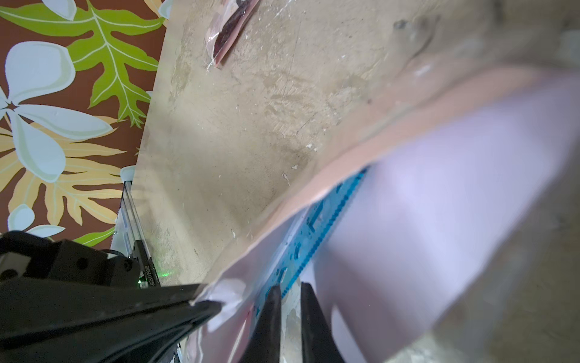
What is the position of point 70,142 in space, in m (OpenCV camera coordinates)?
(-0.472, -0.077, 0.439)

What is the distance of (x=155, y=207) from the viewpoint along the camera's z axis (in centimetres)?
38.4

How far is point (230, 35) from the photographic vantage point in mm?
230

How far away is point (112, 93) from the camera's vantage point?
1.481 ft

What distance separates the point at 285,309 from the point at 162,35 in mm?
580

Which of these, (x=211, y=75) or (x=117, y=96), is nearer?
(x=211, y=75)

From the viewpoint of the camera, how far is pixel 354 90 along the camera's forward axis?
0.14 meters

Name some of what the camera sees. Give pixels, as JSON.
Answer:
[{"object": "blue ruler", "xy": [316, 226]}]

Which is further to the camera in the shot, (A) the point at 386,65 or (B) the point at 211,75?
(B) the point at 211,75

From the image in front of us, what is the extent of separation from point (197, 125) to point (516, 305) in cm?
33.1

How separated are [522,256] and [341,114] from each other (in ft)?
0.36

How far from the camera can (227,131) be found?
0.24 metres

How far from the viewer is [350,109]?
14.0cm

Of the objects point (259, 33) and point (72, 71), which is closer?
point (259, 33)

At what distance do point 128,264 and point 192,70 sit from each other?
281mm

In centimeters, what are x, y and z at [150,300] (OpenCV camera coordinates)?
(-5.6, 4.5, 8.2)

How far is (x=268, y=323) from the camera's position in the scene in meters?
0.07

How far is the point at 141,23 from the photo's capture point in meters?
0.43
